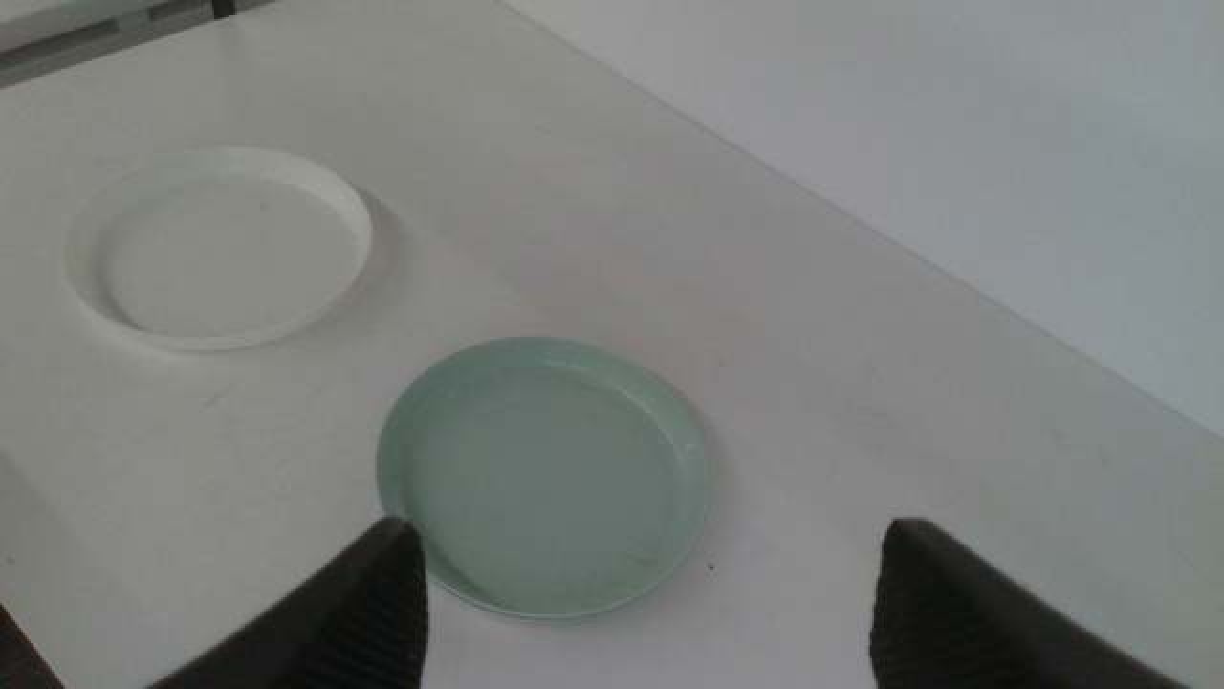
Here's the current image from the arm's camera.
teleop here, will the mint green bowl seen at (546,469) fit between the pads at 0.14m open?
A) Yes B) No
B
